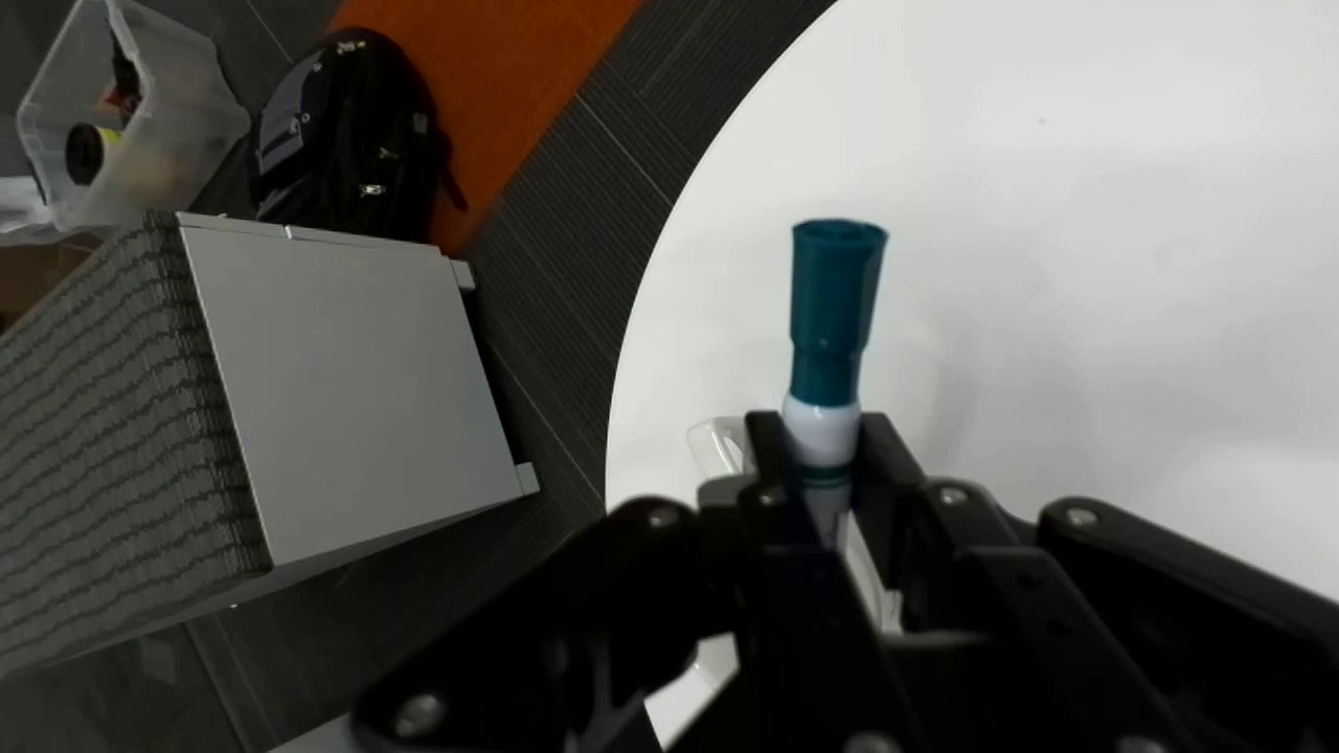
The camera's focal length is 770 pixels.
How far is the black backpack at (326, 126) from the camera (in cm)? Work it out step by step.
Actual span ≈ 34.4 cm
Edge pixels: (259, 118), (450, 143)
Apparent span = √((450 − 259)² + (143 − 118)²) = 193 px
Depth = focal length × actual span ÷ apparent span = 770 × 34.4 ÷ 193 = 137.2 cm
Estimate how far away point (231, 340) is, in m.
0.950
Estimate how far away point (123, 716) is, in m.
2.002
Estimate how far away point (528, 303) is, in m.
1.337
